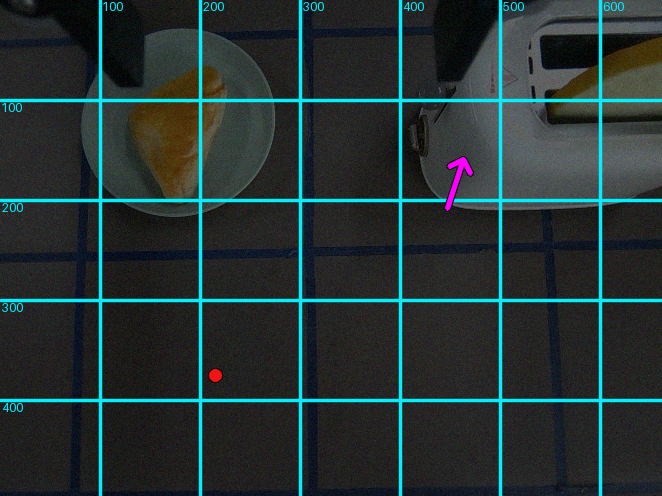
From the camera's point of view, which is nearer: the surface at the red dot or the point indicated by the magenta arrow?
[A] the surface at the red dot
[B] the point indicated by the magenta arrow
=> B
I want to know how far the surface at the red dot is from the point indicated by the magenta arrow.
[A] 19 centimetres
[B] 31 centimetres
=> B
